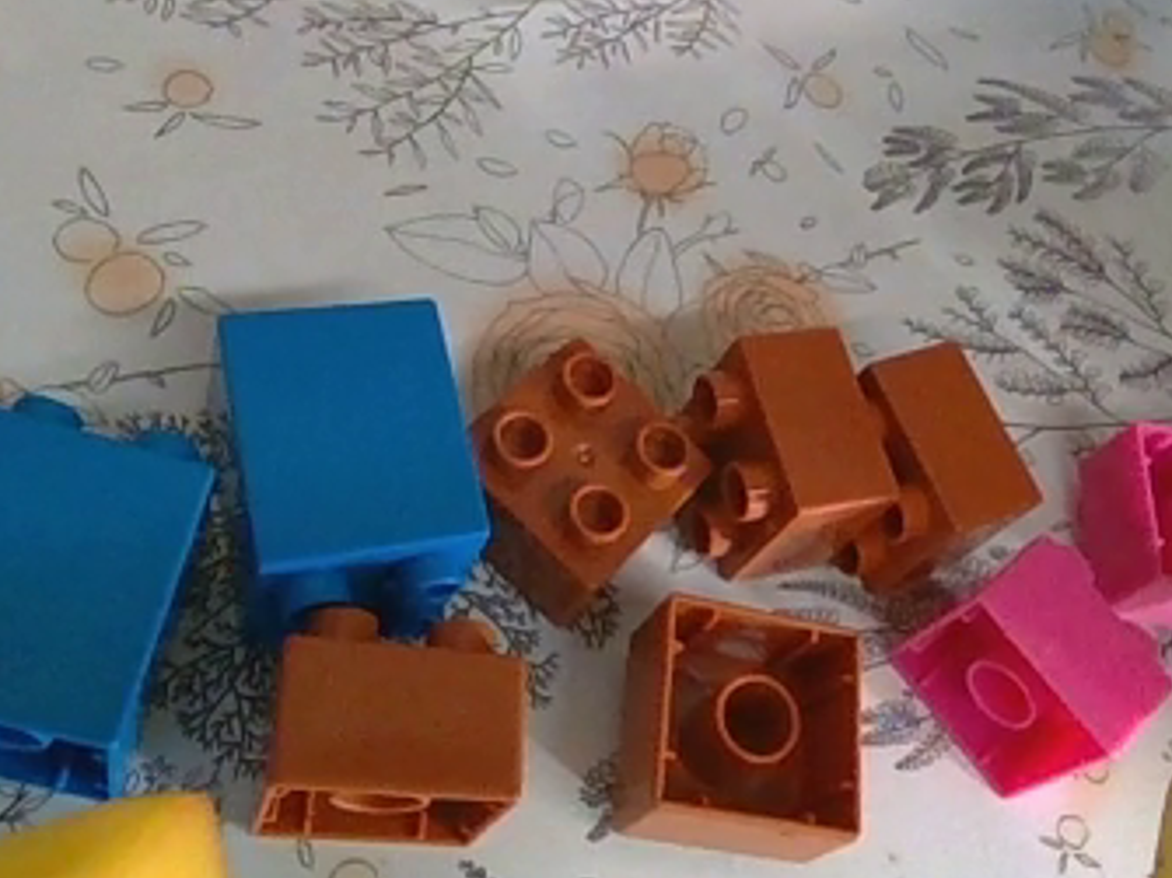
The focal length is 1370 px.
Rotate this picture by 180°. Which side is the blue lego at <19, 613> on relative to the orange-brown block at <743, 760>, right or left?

right

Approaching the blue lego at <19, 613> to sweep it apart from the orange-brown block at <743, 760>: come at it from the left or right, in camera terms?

right

